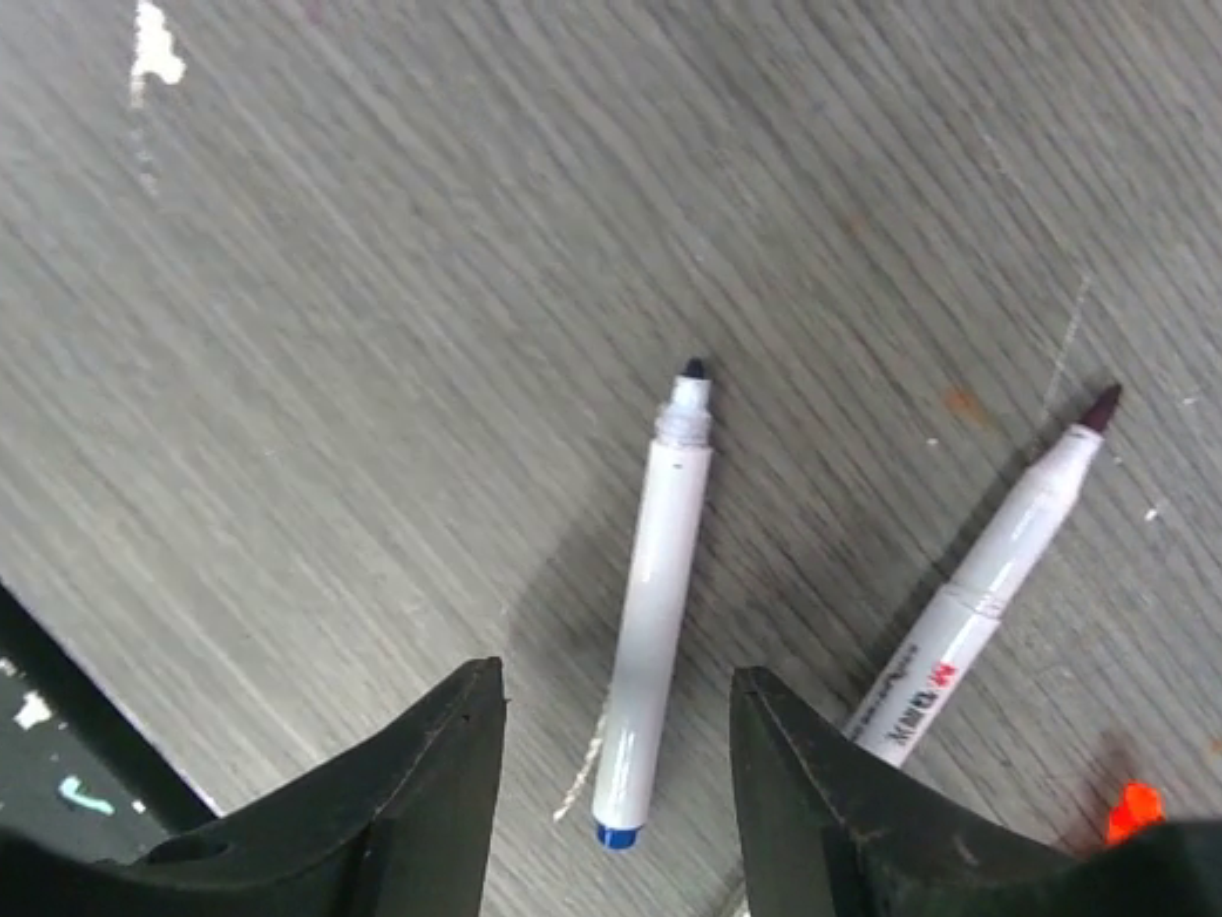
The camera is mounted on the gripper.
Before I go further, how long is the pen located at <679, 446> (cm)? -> around 8.4 cm
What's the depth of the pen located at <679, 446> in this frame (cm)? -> around 13.8 cm
